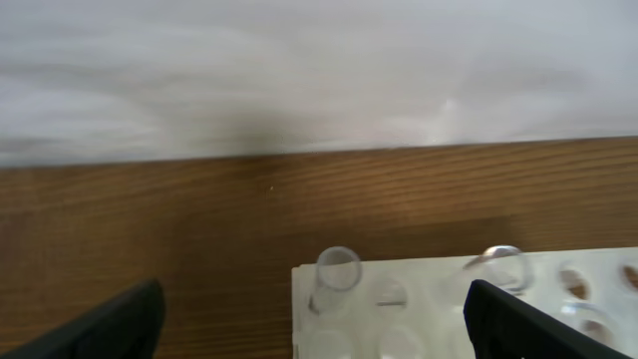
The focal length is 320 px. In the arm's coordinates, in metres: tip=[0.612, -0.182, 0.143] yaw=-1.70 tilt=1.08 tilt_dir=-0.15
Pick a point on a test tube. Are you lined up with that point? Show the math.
Test tube: at (337, 268)
Going straight down, the gripper lands at: (312, 333)
Gap right in the image ~ 0.010 m
Gap up in the image ~ 0.029 m
Image right, in the arm's axes = (cos(yaw), sin(yaw)) = (cos(-1.70), sin(-1.70)) = (-0.129, -0.992)
Image up, in the arm's axes = (-sin(yaw), cos(yaw)) = (0.992, -0.129)
Move = gap right * image right + gap up * image up = 0.010 * (-0.129, -0.992) + 0.029 * (0.992, -0.129) = (0.027, -0.014) m
Target = tip + move = (0.612, -0.182) + (0.027, -0.014) = (0.639, -0.196) m
Distance to move = sqrt(0.027**2 + (-0.014)**2) = 0.030 m
Lined up (within 0.02 m)? 0.030 >= 0.02, so no
